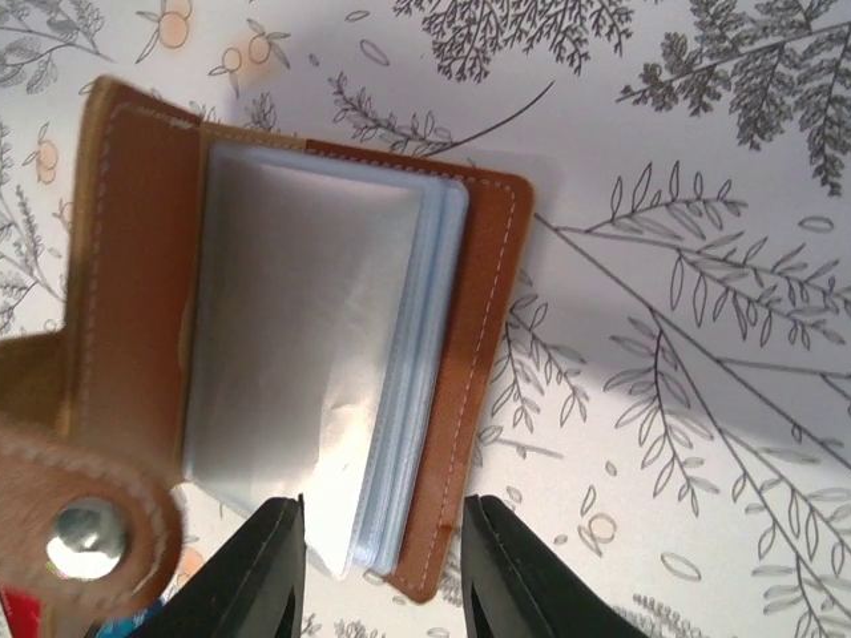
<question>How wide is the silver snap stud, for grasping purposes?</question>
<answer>0.010m</answer>
